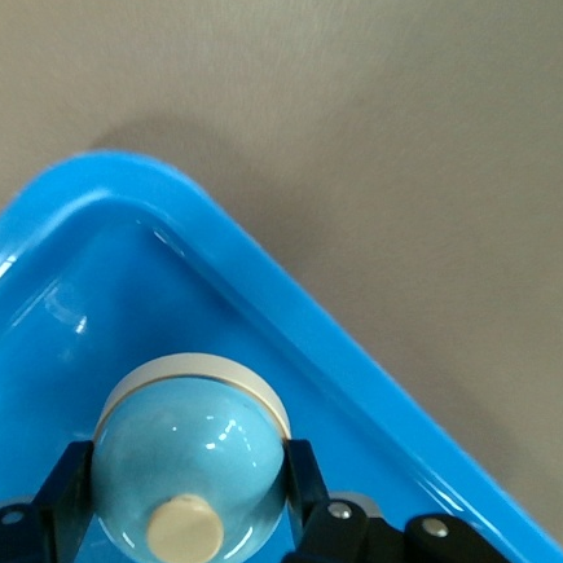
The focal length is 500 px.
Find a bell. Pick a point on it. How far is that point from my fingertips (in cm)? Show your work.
Where the fingertips would meet: at (188, 462), depth ~ 16.4 cm
Bell: at (188, 466), depth ~ 12.9 cm
Ahead = object depth - fingertip depth = 12.9 - 16.4 = -3.5 cm
Right of the fingertips ~ 0.2 cm
Down from the fingertips ~ -1.2 cm
Straight-line distance = sqrt(ahead**2 + right**2 + down**2) = sqrt((-3.5)**2 + 0.2**2 + (-1.2)**2) = 3.7 cm
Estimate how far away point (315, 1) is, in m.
0.158
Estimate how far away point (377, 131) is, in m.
0.170
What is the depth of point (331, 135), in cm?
17.0
